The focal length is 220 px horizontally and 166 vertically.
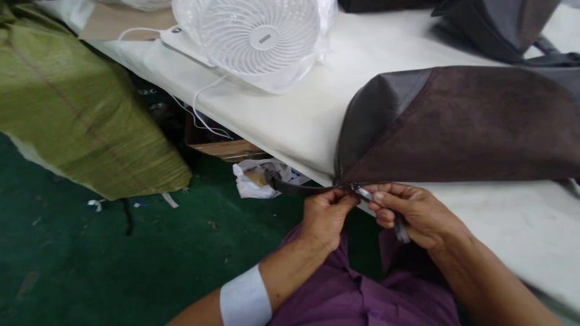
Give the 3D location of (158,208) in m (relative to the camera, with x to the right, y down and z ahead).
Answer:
(-0.665, 0.302, 1.209)

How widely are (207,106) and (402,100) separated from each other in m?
0.354

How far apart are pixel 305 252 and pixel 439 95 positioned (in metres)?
0.305

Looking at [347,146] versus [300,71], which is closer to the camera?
[347,146]

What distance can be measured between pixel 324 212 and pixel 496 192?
10.14 inches

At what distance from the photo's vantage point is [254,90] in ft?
1.325

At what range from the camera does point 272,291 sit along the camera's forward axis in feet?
0.946

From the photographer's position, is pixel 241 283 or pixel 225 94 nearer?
pixel 241 283

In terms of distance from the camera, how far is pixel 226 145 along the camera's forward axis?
874mm

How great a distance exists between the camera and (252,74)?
34.8cm

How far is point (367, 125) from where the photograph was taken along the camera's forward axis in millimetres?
278

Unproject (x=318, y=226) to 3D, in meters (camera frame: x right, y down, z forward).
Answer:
(0.038, 0.110, 0.307)

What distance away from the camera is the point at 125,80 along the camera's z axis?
64.0cm

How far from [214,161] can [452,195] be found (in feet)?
3.669

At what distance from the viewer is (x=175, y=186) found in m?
1.159

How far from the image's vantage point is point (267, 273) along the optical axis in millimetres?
290

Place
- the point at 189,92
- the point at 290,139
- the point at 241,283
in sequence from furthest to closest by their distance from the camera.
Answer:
1. the point at 189,92
2. the point at 290,139
3. the point at 241,283

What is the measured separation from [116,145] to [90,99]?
23.8 cm

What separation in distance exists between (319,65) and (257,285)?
47.0 centimetres

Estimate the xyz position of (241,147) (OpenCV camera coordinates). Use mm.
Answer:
(-201, -88, 936)

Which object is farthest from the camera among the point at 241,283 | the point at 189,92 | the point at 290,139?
the point at 189,92

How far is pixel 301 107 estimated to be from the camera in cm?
38.0
